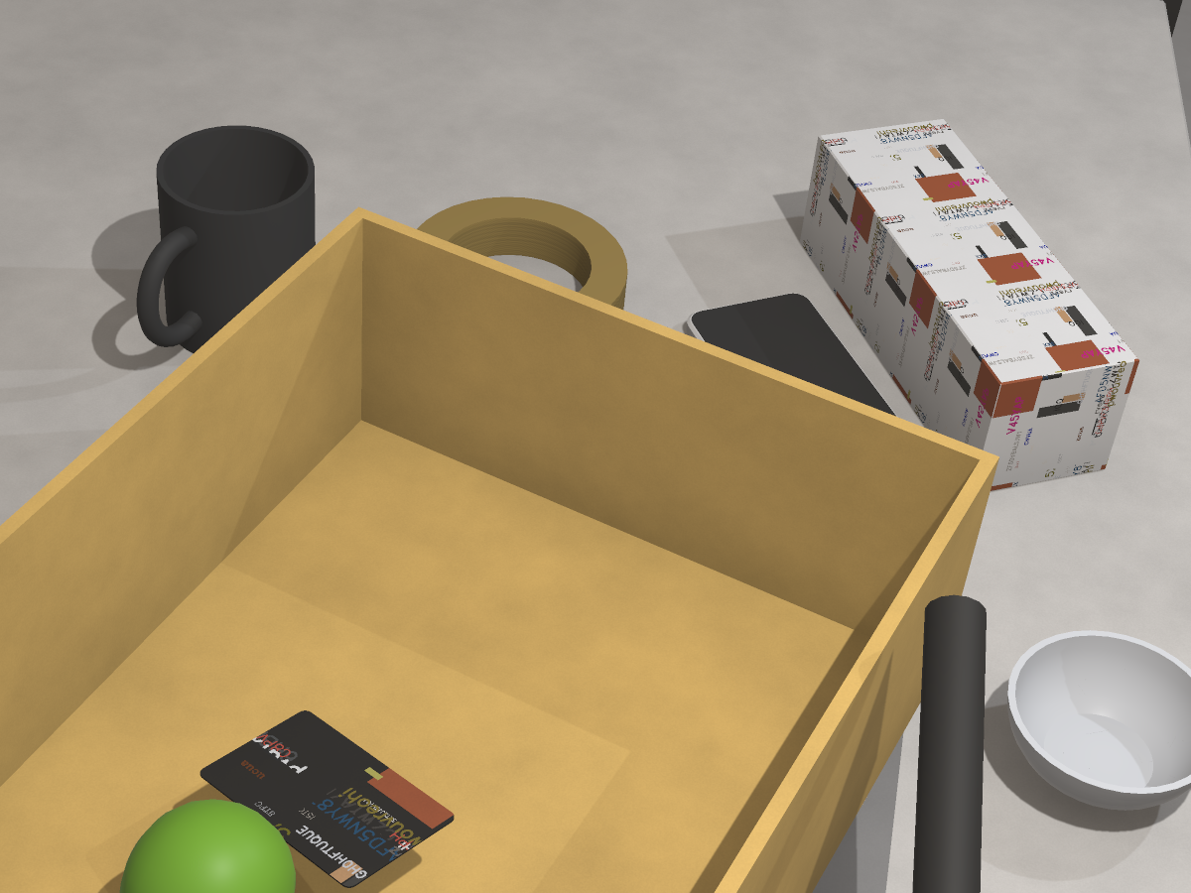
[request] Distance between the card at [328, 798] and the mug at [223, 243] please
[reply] About 30.5 centimeters
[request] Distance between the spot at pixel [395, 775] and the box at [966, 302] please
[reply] About 37.1 centimeters
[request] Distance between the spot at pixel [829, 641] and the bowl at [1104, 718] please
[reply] About 12.0 centimeters
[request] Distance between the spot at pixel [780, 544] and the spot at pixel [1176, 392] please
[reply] About 27.3 centimeters
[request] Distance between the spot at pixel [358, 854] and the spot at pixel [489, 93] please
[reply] About 58.0 centimeters
